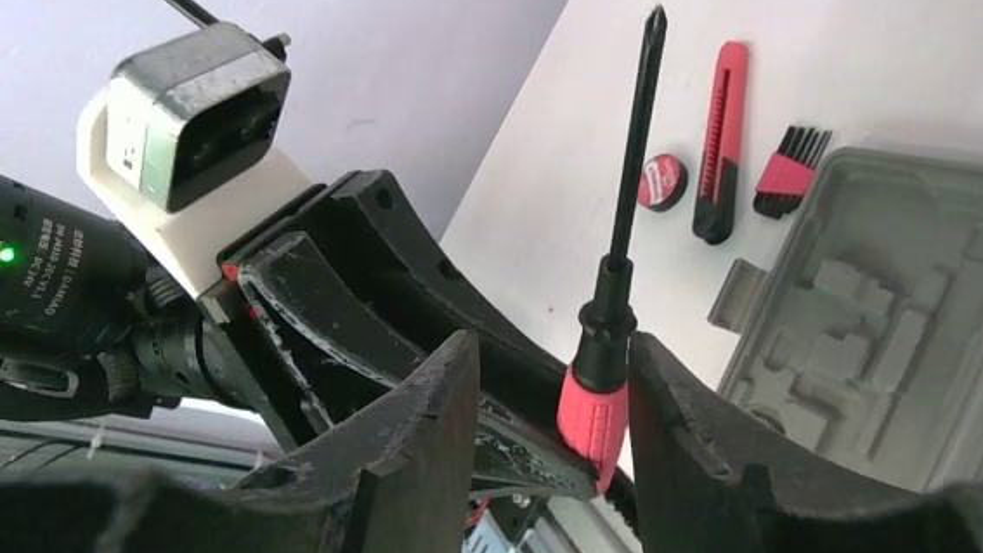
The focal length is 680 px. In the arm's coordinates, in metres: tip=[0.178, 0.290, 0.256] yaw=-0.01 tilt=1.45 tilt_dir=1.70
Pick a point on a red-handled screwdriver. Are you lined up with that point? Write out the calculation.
Red-handled screwdriver: at (595, 387)
Spot straight below the gripper: (970, 484)
Offset right in the image ≈ -0.028 m
Offset up in the image ≈ 0.006 m
Image right, in the arm's axes = (cos(yaw), sin(yaw)) = (cos(-0.01), sin(-0.01)) = (1.000, -0.010)
Image up, in the arm's axes = (-sin(yaw), cos(yaw)) = (0.010, 1.000)
Move = offset right × image right + offset up × image up = -0.028 × (1.000, -0.010) + 0.006 × (0.010, 1.000) = (-0.028, 0.006) m
Target = tip + move = (0.178, 0.290) + (-0.028, 0.006) = (0.150, 0.296) m
Length of the move = √((-0.028)² + 0.006²) = 0.029 m
Lined up (within 0.02 m)? 0.029 ≥ 0.02, so no
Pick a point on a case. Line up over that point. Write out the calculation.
Case: at (923, 331)
Spot straight below the gripper: (970, 484)
Offset right in the image ≈ 0.000 m
Offset up in the image ≈ 0.070 m
Image right, in the arm's axes = (cos(yaw), sin(yaw)) = (cos(-0.01), sin(-0.01)) = (1.000, -0.010)
Image up, in the arm's axes = (-sin(yaw), cos(yaw)) = (0.010, 1.000)
Move = offset right × image right + offset up × image up = 0.000 × (1.000, -0.010) + 0.070 × (0.010, 1.000) = (0.001, 0.070) m
Target = tip + move = (0.178, 0.290) + (0.001, 0.070) = (0.179, 0.360) m
Length of the move = √(0.001² + 0.070²) = 0.070 m
Lined up to begin with (within 0.02 m)? 0.070 ≥ 0.02, so no
